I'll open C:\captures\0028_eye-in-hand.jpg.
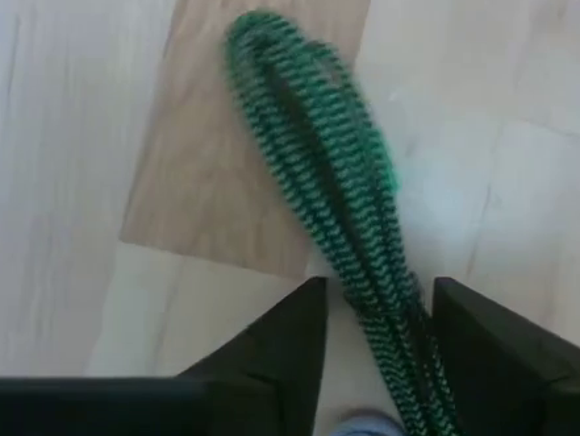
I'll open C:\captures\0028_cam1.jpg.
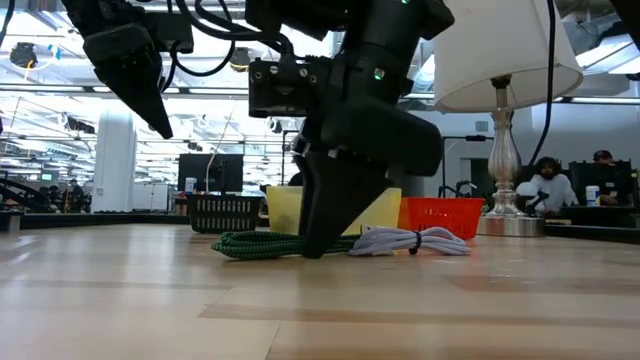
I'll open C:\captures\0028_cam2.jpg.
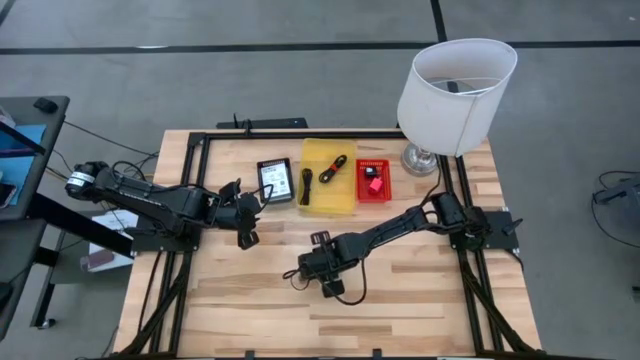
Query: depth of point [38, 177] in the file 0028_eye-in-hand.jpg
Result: roughly 10 cm
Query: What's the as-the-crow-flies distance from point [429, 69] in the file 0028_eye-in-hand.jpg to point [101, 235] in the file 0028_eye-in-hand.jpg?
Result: roughly 9 cm
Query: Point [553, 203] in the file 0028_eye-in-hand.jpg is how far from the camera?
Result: roughly 11 cm
